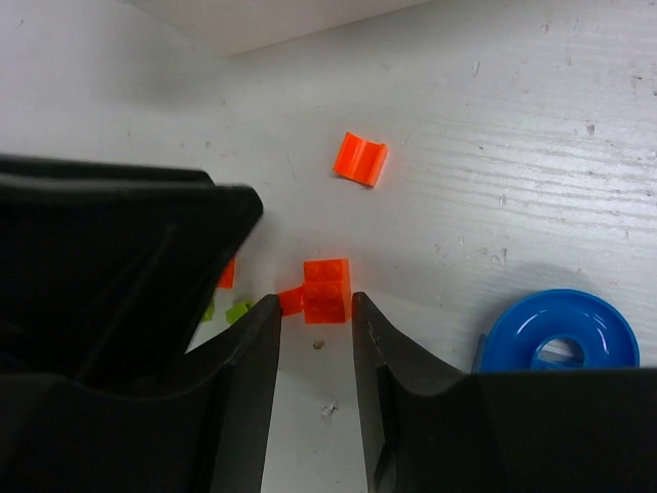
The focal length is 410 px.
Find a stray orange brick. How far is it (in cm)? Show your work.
Pixel: (359, 163)
Edge pixels: (340, 151), (381, 167)
Apparent span = sqrt((381 - 340)^2 + (167 - 151)^2) = 44 px
True span ≈ 1.7 cm
Distance from the camera = focal length * true span / apparent span = 410 * 1.7 / 44 = 15.8 cm
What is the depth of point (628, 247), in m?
0.135
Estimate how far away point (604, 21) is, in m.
0.136
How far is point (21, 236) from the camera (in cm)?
8.1
